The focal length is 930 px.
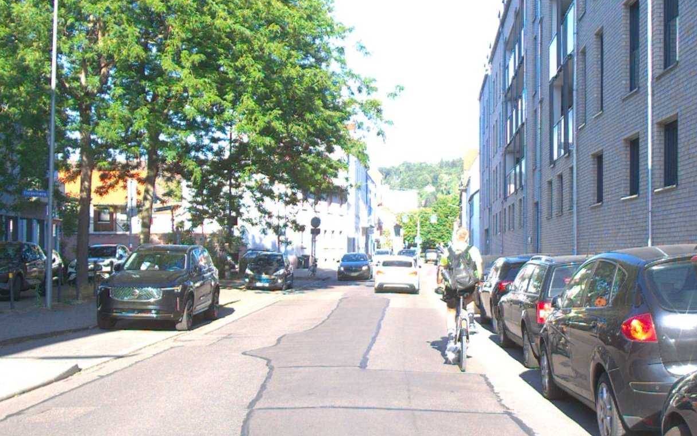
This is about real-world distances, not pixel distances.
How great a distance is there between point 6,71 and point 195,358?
12.6 m

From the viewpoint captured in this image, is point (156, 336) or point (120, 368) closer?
point (120, 368)

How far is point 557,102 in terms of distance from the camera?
32.8 m

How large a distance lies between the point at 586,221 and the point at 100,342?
44.7ft

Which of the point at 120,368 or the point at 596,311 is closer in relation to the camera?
the point at 596,311

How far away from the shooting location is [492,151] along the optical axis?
63227 mm

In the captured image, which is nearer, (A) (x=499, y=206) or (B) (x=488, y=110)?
(A) (x=499, y=206)

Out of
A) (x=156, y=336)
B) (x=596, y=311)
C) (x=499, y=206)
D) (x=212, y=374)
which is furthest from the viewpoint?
(x=499, y=206)

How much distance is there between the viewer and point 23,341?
16.3 metres

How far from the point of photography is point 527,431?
7.94 metres

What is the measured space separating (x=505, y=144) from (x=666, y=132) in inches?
1406

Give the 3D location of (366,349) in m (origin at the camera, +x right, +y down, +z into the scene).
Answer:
(0.29, 2.02, 14.95)

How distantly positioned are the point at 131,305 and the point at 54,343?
9.65 ft

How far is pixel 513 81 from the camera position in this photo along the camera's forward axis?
4815 centimetres

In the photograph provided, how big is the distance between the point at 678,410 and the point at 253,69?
74.9ft

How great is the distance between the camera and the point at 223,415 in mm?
8735

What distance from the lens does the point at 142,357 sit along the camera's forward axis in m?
14.5

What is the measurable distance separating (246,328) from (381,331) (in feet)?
11.5

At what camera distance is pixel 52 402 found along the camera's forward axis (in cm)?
1009

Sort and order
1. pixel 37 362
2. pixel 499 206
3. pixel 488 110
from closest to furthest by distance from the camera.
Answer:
pixel 37 362 → pixel 499 206 → pixel 488 110

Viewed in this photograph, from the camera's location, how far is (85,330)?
19.4 meters

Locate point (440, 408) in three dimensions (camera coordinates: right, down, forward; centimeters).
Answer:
(92, 181, 916)

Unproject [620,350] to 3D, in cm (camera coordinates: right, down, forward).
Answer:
(219, 101, 739)
